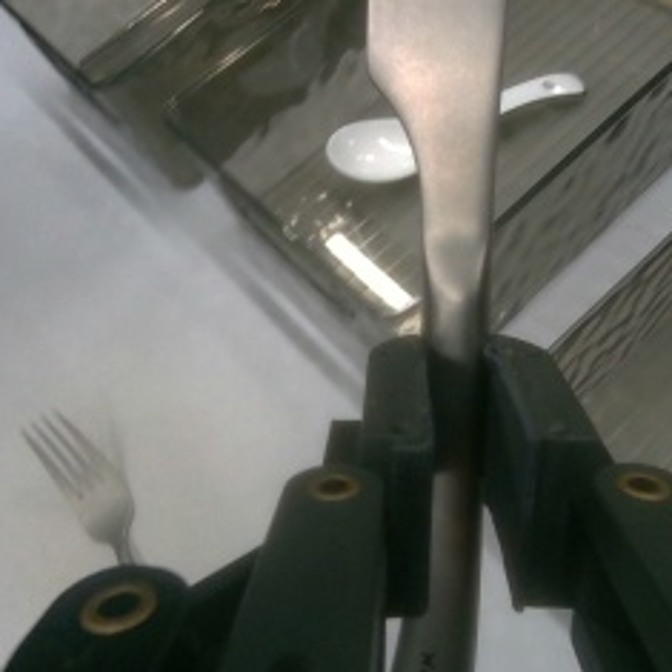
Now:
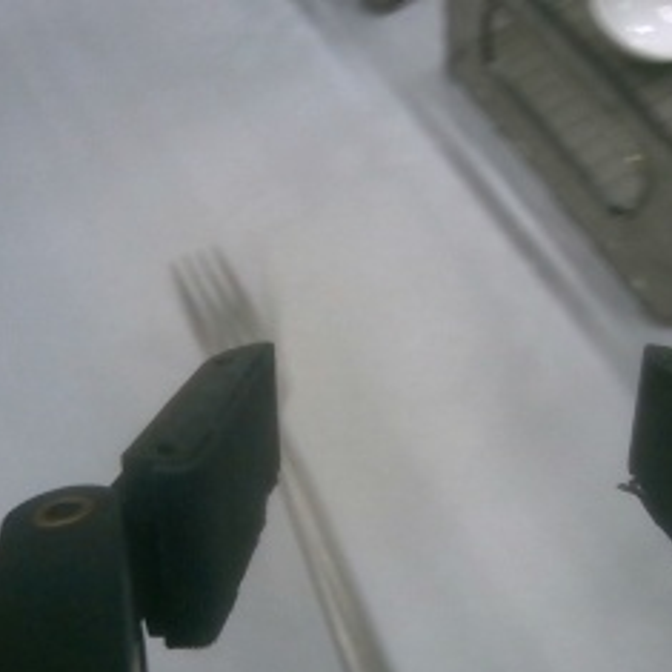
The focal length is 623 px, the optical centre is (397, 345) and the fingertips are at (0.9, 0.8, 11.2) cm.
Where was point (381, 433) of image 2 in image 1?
[209, 532]
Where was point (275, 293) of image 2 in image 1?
[120, 434]
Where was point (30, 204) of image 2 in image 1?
out of view
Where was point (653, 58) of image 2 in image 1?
[379, 181]
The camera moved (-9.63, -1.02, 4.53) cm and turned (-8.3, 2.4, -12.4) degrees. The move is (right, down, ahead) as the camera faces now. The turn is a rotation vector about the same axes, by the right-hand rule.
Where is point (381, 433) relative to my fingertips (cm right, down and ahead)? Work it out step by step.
In image 1: (209, 532)
Lens distortion: small
Corrected for the turn = (209, 532) rotated by (8.3, -2.4, 12.4) degrees = (160, 393)
Disparity in x = 160 - 381 = -221 px
Pixels from centre = 160 - 397 = -237 px
Depth = (focal length × move right - pixels from centre × move ahead) / disparity = (623 × (-9.63) - (-237) × 4.53) / (-221) = (-5999.49 - (-1073.61)) / (-221) = -4925.88 / (-221) = 22.3 cm
Right of the camera = (x - centre x) × depth / focal length = (381 - 397) × 22.3 / 623 = -0.6 cm
Down from the camera = (y - centre y) × depth / focal length = (433 - 345) × 22.3 / 623 = 3.1 cm
From the fingertips = (right, down, depth) - fingertips = (-0.6, 3.1, 22.3) - (0.9, 0.8, 11.2) = (-1.5, 2.3, 11.1) cm
Between the fingers? no
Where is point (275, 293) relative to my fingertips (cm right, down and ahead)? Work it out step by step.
In image 1: (120, 434)
Lens distortion: small
Corrected for the turn = (120, 434) rotated by (8.3, -2.4, 12.4) degrees = (86, 279)
Disparity in x = 86 - 275 = -189 px
Pixels from centre = 86 - 397 = -311 px
Depth = (focal length × move right - pixels from centre × move ahead) / disparity = (623 × (-9.63) - (-311) × 4.53) / (-189) = (-5999.49 - (-1408.83)) / (-189) = -4590.66 / (-189) = 24.3 cm
Right of the camera = (x - centre x) × depth / focal length = (275 - 397) × 24.3 / 623 = -4.8 cm
Down from the camera = (y - centre y) × depth / focal length = (293 - 345) × 24.3 / 623 = -2.0 cm
From the fingertips = (right, down, depth) - fingertips = (-4.8, -2.0, 24.3) - (0.9, 0.8, 11.2) = (-5.7, -2.8, 13.1) cm
Between the fingers? no
